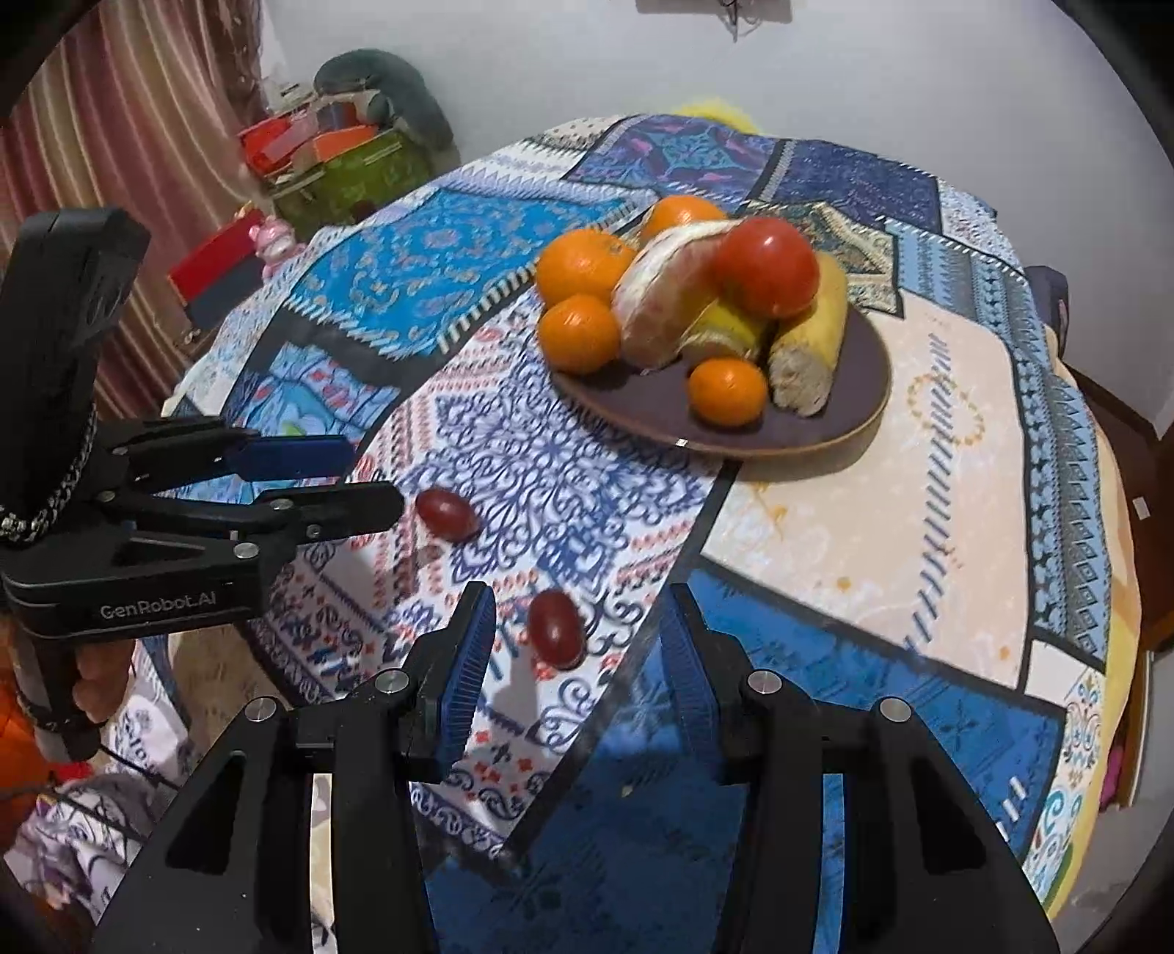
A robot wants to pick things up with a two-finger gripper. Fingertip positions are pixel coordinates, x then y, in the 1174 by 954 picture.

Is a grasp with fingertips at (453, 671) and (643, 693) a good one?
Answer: No

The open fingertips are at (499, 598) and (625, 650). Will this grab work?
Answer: Yes

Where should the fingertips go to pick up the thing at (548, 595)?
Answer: [[499, 628], [616, 628]]

